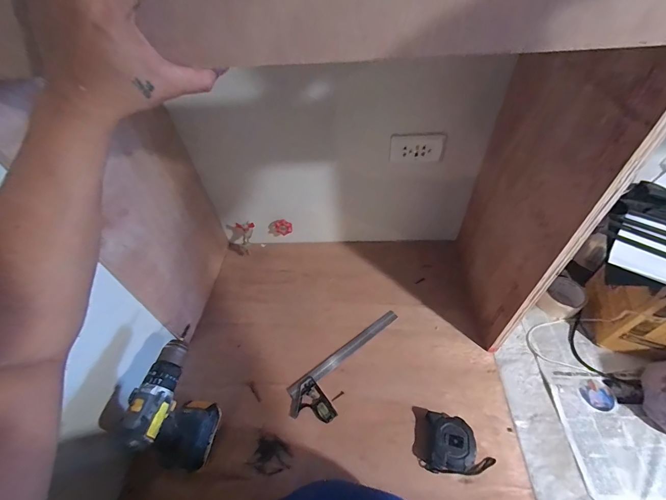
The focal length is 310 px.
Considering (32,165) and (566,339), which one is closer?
(32,165)

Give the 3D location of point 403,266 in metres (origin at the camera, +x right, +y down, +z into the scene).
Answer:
(0.192, 0.044, 0.838)

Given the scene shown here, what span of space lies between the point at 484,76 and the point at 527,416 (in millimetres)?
658

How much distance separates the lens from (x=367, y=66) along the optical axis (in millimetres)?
562

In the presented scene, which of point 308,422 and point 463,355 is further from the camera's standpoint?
point 463,355

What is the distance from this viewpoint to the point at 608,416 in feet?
1.935

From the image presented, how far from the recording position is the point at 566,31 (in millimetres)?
244

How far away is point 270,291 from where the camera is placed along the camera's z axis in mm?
805

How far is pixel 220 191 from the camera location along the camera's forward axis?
2.712 ft

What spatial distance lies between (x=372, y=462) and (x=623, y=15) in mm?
661

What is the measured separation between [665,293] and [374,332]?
528 mm

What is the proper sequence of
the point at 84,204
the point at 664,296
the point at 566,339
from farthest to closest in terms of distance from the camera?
the point at 566,339
the point at 664,296
the point at 84,204

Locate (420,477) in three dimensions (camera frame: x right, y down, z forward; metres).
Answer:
(0.155, 0.401, 0.546)

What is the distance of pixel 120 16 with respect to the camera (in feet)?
0.720

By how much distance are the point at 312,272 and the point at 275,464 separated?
1.407 feet

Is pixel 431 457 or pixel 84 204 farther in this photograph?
pixel 431 457

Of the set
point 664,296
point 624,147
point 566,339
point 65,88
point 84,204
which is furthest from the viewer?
point 566,339

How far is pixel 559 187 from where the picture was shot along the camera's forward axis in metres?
0.434

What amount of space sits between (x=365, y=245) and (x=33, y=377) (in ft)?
2.382

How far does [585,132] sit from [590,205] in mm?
90

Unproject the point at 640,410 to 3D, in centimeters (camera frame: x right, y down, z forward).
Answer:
(58.6, 30.6, 59.0)

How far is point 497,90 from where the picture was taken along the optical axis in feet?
1.952

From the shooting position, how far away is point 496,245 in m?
0.626
